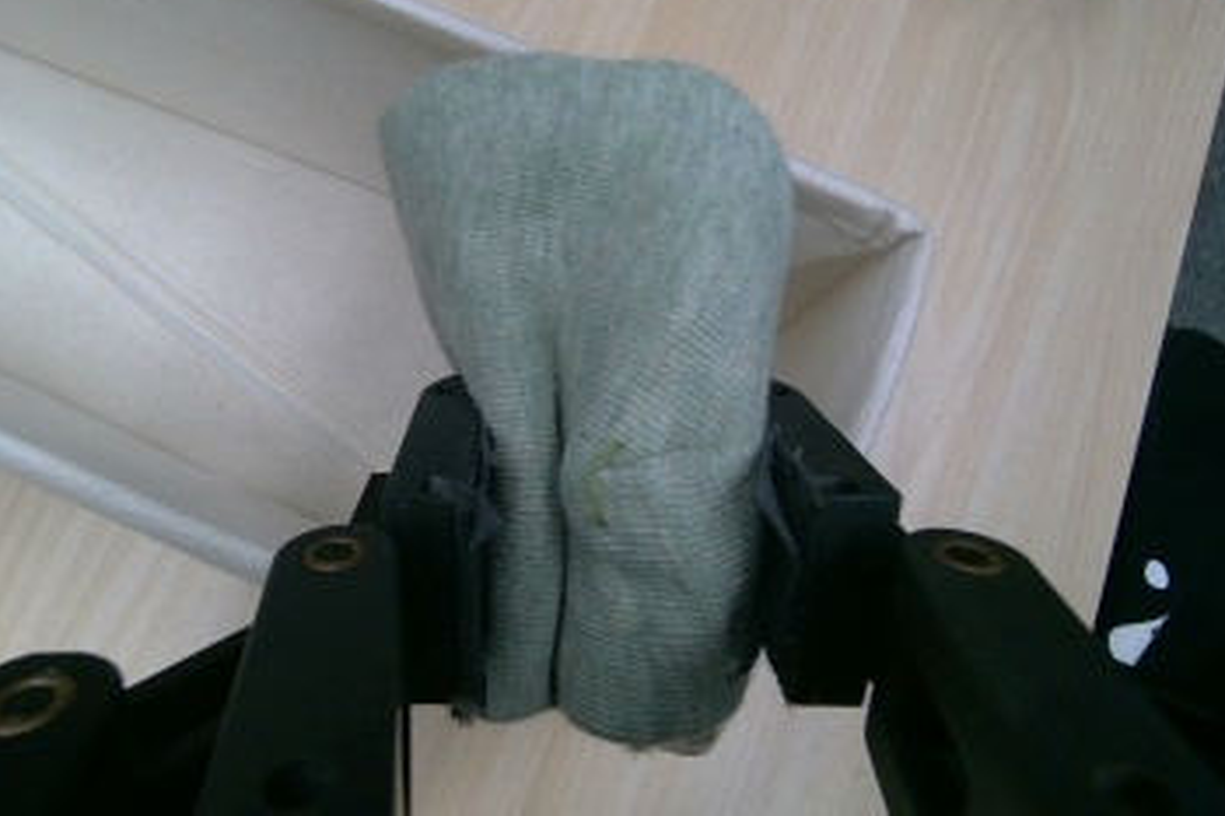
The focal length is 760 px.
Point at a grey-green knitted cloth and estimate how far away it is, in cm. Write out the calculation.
Location: (593, 176)
Opposite edges: (586, 61), (586, 730)
Apparent size = 730 - 61 = 669 px
Real size ≈ 7.7 cm
Depth = focal length × real size / apparent size = 760 × 7.7 / 669 = 8.7 cm
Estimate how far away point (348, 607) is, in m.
0.063
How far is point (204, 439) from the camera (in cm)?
22.4
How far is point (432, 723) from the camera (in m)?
0.211
